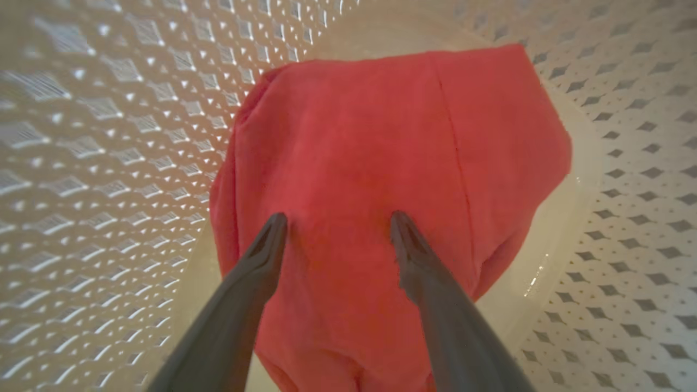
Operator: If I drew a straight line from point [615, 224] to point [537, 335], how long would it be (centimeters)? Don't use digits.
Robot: Seven centimetres.
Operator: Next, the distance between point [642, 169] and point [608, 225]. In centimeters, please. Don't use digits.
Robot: Three centimetres.
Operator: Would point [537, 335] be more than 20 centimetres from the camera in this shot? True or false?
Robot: False.
